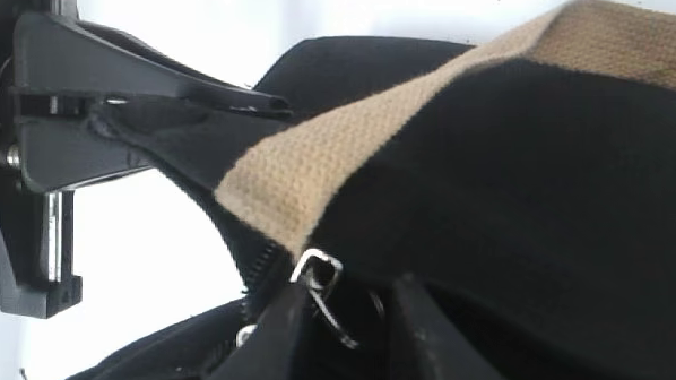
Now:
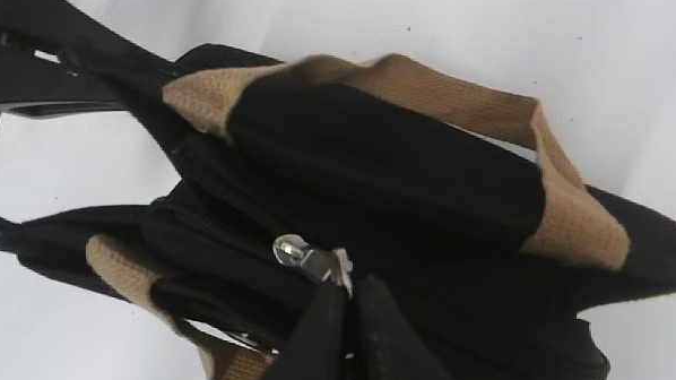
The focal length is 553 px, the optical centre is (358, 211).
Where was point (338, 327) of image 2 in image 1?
on the gripper
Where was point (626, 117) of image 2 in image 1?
out of view
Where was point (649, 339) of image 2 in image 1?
out of view
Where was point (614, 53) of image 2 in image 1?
out of view
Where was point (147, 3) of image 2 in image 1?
out of view
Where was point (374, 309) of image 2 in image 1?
on the gripper
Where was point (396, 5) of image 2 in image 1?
out of view
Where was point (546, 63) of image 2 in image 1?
out of view
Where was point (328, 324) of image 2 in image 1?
on the gripper
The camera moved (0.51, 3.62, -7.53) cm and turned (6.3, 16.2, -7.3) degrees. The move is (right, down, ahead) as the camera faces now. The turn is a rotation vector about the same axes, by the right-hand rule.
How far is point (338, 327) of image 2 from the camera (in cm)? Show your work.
Match in image 1: it moves with the camera, so can't triangulate
Estimated depth ≈ 9.6 cm
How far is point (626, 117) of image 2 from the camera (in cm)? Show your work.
Match in image 1: out of view, so can't triangulate
Estimated depth ≈ 32.9 cm
